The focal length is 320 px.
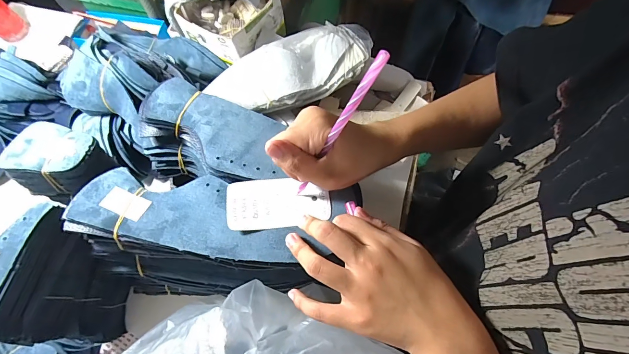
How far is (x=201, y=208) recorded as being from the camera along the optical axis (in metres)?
0.33

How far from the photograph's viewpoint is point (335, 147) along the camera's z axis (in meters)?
0.28

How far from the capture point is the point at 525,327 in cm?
23.9

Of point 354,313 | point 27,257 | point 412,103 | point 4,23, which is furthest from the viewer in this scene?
point 4,23

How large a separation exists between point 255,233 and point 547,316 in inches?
9.54

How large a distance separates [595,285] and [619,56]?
0.15 metres

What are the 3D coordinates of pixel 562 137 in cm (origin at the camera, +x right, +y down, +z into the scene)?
(20.3, -3.2, 26.3)

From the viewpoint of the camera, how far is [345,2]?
1041mm

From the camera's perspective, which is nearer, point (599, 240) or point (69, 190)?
point (599, 240)

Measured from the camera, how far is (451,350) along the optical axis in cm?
24.2

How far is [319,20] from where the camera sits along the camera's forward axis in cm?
107.7

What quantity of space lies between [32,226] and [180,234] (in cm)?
16.3

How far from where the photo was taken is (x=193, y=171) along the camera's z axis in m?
0.44

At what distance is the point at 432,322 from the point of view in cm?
24.9

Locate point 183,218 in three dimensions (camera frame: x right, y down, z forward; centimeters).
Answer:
(-13.5, 4.2, 33.2)

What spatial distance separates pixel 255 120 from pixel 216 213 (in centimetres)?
12.0

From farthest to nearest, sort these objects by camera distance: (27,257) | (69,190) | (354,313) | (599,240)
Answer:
(69,190) > (27,257) > (354,313) > (599,240)

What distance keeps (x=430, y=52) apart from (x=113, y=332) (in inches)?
42.48

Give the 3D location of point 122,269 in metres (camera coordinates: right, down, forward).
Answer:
(-0.231, 0.111, 0.387)

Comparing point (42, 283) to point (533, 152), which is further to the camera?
point (42, 283)

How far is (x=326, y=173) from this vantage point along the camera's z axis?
286 mm

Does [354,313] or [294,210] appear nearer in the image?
[354,313]

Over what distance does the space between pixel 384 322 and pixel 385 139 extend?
0.17 m
